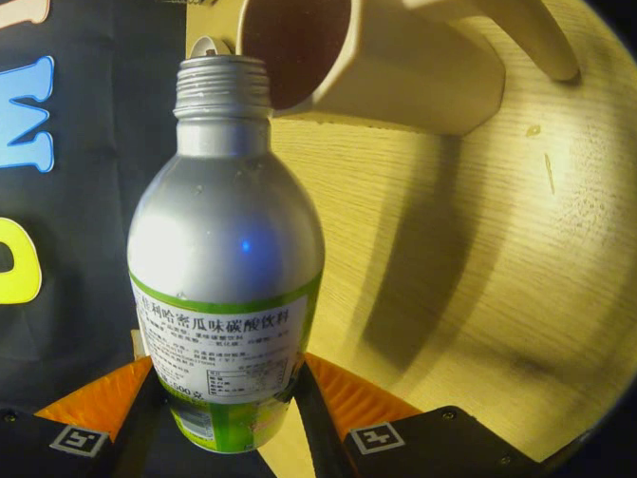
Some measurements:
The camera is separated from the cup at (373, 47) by 7.8 cm.
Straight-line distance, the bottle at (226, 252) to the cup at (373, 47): 8.2 cm.
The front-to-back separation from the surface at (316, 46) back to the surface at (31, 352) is 41.2 cm.
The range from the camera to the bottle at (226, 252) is 7.3 cm.
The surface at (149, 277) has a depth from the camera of 7.4 cm.
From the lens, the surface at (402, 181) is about 21.2 cm away.
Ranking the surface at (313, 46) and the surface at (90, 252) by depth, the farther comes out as the surface at (90, 252).
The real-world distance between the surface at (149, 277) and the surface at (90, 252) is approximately 73.4 cm.
